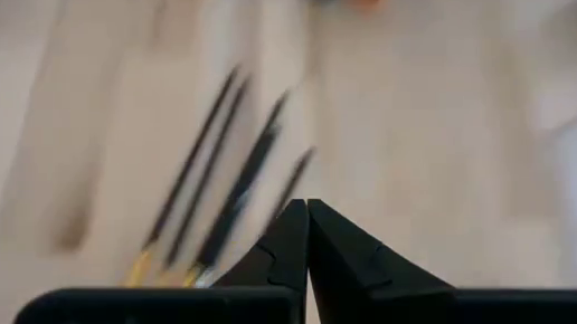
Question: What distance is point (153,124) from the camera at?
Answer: ~226 millimetres.

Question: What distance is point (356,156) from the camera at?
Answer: ~255 millimetres.

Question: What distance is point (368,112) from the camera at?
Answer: ~267 millimetres.

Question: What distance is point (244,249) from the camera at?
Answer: ~218 millimetres.

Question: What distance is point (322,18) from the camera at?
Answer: ~282 millimetres.

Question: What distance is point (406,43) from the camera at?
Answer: ~295 millimetres.

